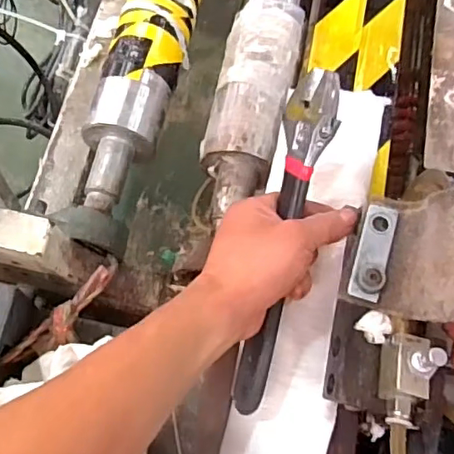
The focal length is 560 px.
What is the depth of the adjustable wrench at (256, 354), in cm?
38.7
